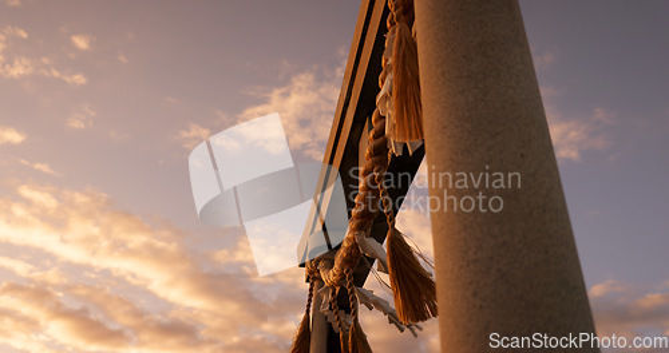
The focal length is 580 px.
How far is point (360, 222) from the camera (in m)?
2.950
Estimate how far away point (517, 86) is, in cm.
136.9
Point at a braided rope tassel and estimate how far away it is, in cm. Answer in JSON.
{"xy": [406, 270], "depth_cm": 223.9}
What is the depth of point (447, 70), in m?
1.423
